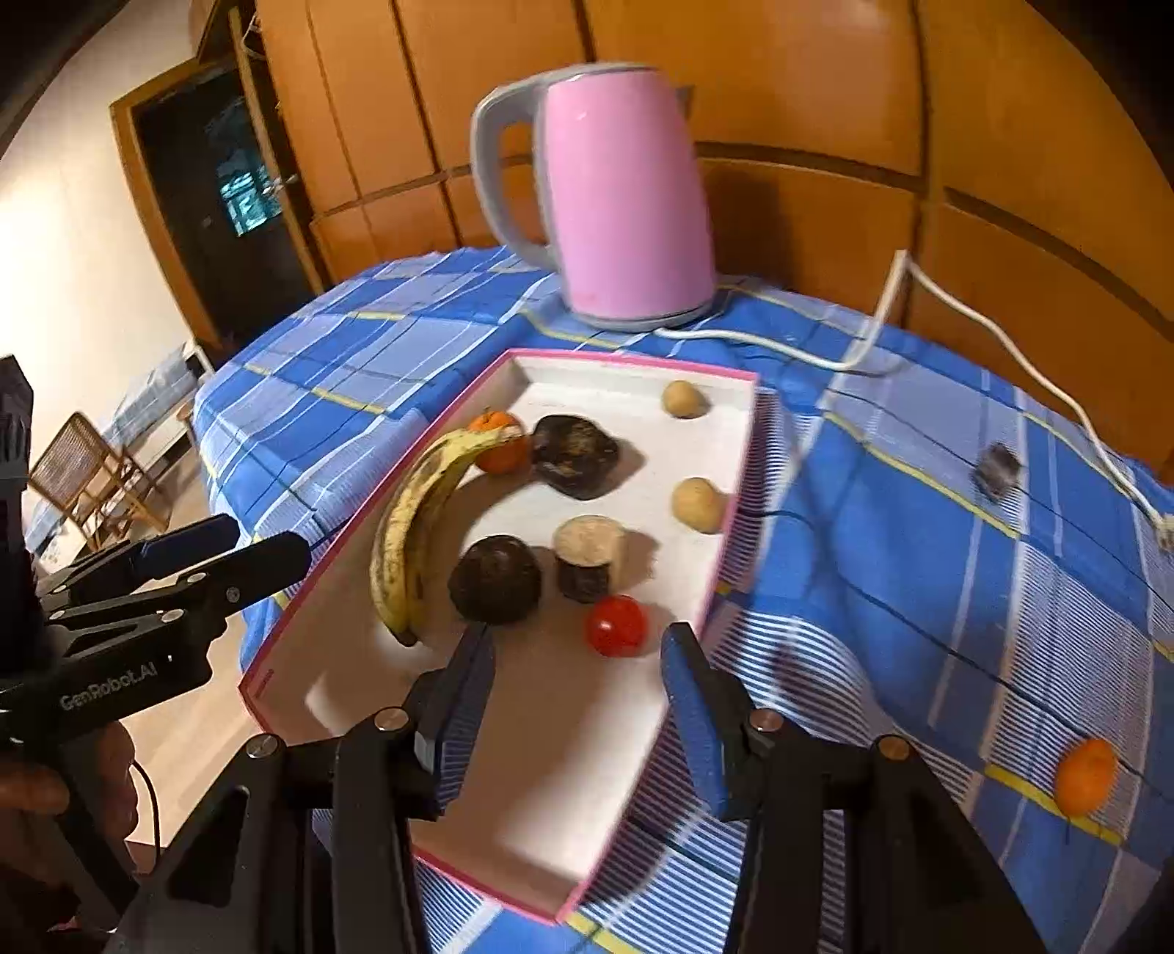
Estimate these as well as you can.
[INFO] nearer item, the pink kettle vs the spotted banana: the spotted banana
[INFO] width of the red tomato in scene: 2.6 centimeters
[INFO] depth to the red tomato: 17.6 centimeters
